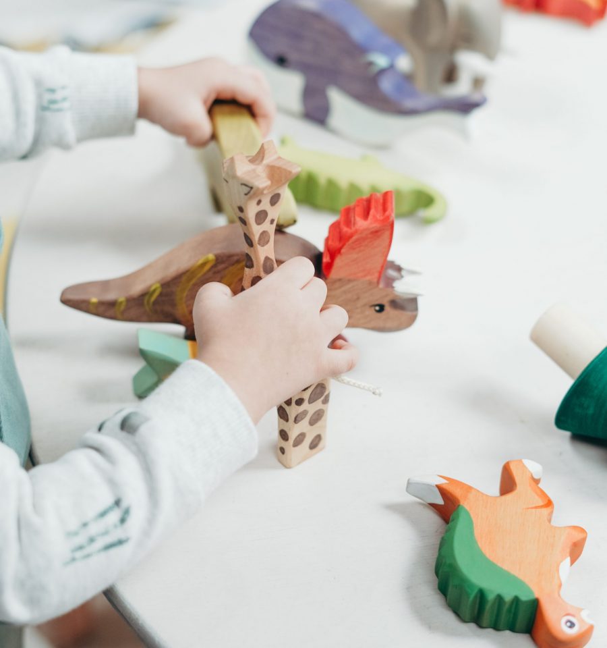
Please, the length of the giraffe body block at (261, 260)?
roughly 16.2 centimeters

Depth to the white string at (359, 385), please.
roughly 67.8 centimeters

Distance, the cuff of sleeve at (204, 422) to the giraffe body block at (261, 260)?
roughly 9.7 centimeters

